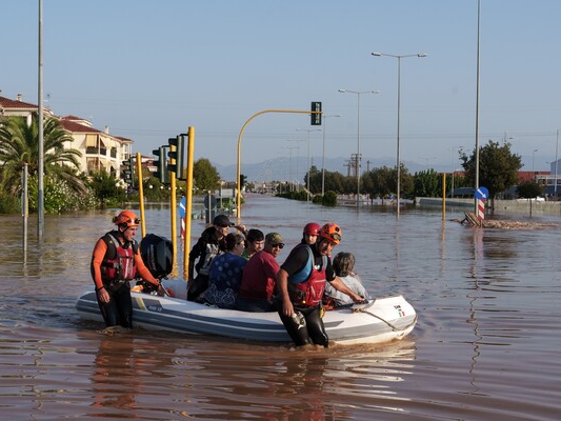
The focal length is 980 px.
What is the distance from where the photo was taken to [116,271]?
10534 mm

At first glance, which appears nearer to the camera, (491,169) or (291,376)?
(291,376)

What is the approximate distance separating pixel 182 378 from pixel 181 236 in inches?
708

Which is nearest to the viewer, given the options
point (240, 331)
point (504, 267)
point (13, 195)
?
point (240, 331)

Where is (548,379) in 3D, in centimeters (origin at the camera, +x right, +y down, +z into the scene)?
(240, 151, 876)

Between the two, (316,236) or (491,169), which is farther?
(491,169)

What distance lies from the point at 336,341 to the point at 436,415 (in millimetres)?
3060

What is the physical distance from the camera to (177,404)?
7.54 metres

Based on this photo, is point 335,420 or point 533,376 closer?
point 335,420

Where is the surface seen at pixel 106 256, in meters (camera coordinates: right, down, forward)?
(-1.87, 0.49, 10.49)

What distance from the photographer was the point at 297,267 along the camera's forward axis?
941 centimetres

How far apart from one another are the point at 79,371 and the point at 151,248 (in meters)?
3.33

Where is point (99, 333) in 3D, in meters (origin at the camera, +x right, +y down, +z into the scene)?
(-2.06, 1.40, 11.11)

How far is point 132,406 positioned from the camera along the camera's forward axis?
24.4ft

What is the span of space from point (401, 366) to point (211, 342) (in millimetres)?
2219

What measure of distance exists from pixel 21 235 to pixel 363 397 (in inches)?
992

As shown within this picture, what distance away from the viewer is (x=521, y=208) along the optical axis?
234 ft

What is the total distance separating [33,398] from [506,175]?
2525 inches

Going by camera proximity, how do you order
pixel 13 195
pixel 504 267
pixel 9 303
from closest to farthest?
pixel 9 303, pixel 504 267, pixel 13 195

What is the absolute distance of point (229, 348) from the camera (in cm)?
1019

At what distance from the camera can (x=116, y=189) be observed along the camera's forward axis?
73.0 metres

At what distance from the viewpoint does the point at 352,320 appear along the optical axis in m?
10.4

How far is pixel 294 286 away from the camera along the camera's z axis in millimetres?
9596
